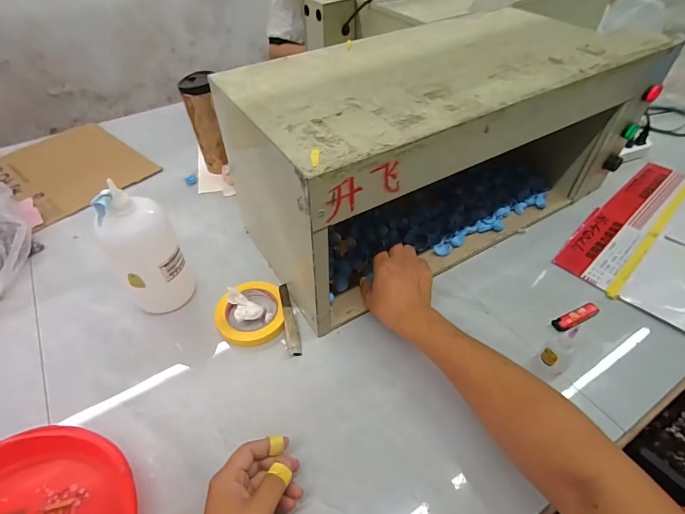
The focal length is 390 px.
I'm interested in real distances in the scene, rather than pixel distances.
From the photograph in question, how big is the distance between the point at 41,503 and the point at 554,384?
63.5 cm

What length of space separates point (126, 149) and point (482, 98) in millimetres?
791

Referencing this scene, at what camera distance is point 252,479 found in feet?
1.350

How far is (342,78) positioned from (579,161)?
1.556ft

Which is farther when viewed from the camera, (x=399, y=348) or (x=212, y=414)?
(x=399, y=348)

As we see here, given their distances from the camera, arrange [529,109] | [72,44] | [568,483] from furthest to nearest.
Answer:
1. [72,44]
2. [529,109]
3. [568,483]

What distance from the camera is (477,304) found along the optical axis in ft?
2.004

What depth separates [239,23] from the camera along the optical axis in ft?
6.321

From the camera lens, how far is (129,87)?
1.864m

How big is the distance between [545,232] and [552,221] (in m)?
0.034

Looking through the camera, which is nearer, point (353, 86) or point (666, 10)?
point (353, 86)

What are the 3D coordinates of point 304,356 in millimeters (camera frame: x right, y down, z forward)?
(-54, 141, 550)

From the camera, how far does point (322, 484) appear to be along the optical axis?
0.436 m

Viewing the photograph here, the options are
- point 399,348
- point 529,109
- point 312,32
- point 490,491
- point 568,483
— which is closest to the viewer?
point 568,483

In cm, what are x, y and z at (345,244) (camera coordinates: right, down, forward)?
(0.5, -2.0, 65.7)

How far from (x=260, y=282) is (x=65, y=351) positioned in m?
0.291

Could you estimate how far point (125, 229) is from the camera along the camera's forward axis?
1.617ft

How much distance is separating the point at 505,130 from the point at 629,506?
397 mm

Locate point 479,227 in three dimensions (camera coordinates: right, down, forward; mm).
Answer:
(241, -52, 694)

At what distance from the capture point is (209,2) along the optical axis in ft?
5.944

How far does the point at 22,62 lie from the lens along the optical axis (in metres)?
1.609

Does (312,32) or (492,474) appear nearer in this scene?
(492,474)

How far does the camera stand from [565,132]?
2.316 ft
